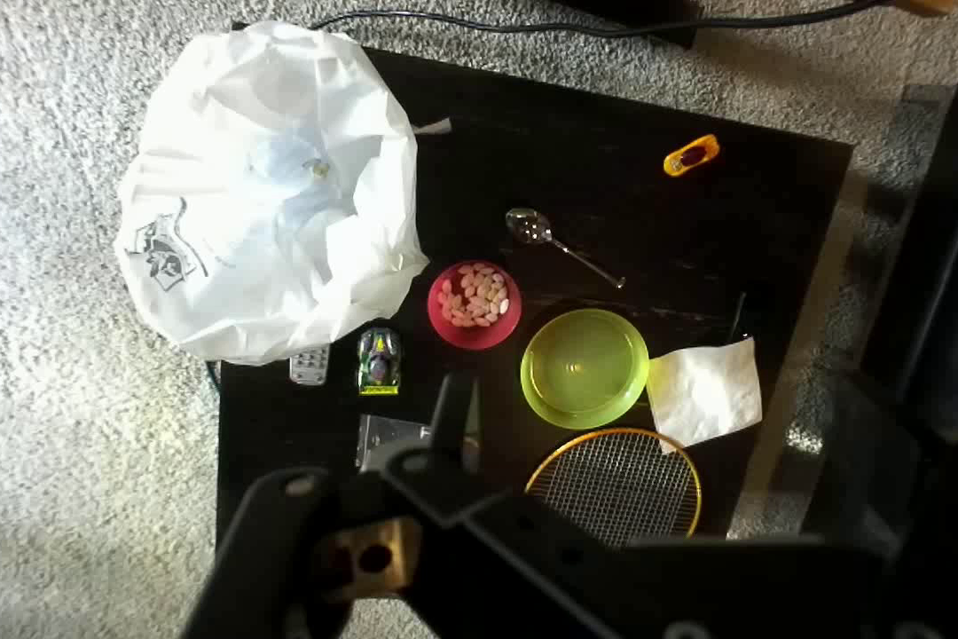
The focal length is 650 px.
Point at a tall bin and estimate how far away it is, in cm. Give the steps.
Pixel: (269, 195)
Opposite edges: (121, 206), (415, 179)
Size in pixels = sqrt((415 - 121)**2 + (206 - 179)**2) = 295 px
Physical size ~ 25.6 cm
Distance = focal length * physical size / size in pixels = 650 * 25.6 / 295 = 56.4 cm
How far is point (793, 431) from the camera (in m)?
1.485
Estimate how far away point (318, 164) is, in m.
0.580
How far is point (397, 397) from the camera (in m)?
0.917
